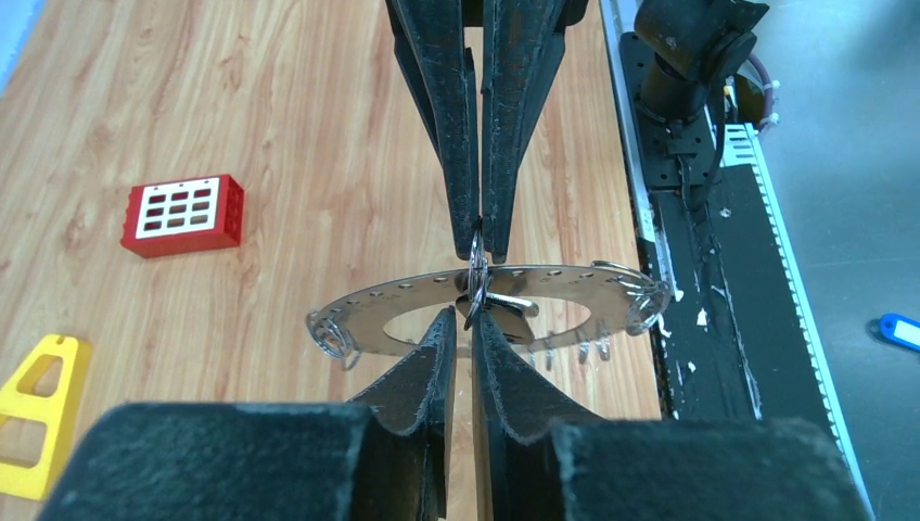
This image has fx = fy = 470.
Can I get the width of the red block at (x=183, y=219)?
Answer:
~6.8 centimeters
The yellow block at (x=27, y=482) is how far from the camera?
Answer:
~36.6 centimeters
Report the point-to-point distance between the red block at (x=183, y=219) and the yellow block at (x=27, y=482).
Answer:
~23.7 centimeters
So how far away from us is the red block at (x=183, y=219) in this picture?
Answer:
~43.0 centimeters
